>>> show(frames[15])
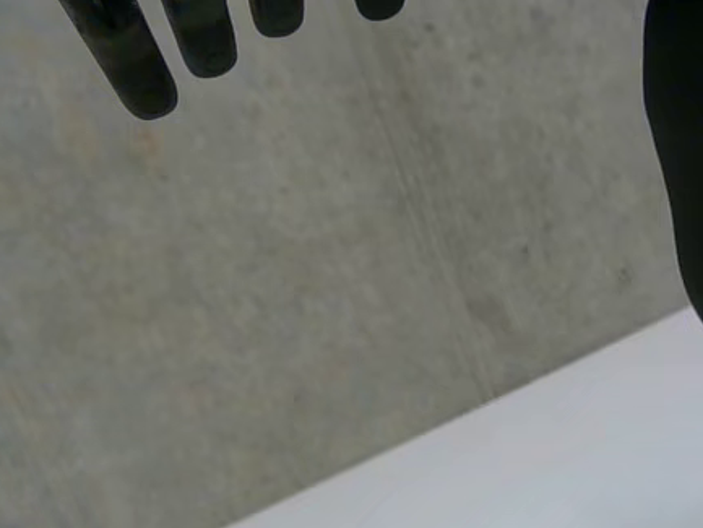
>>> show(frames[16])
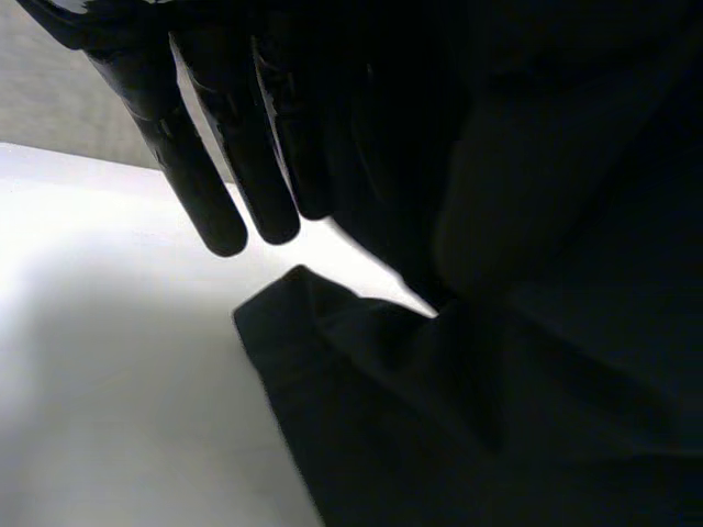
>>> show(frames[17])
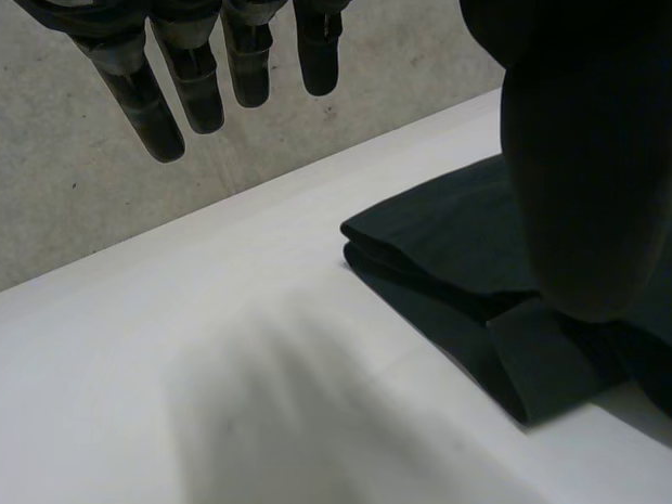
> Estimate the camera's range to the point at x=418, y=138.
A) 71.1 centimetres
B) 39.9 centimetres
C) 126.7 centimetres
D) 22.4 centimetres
A)
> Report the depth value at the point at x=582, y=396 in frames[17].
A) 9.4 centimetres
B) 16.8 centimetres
B)
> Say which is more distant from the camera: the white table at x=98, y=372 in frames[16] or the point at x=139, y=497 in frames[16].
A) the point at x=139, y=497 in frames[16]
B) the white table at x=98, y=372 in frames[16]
B)
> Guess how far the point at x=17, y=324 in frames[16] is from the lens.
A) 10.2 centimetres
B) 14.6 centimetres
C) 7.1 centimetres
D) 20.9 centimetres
D)
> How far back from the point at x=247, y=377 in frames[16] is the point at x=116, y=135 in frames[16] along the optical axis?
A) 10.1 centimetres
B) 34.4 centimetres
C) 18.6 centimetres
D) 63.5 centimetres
B)
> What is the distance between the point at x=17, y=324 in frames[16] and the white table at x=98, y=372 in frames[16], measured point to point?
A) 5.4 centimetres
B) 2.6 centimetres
A)
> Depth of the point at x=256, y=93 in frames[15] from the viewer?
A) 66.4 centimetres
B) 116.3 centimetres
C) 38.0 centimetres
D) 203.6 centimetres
A)
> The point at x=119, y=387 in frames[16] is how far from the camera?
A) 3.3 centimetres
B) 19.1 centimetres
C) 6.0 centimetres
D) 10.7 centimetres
B)
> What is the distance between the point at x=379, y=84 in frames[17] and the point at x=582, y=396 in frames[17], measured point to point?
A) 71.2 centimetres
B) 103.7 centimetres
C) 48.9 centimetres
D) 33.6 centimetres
A)
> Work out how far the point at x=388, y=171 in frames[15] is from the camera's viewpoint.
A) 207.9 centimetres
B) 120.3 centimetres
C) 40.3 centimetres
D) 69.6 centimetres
D)
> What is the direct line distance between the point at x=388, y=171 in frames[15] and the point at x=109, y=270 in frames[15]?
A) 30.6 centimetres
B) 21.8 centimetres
A)
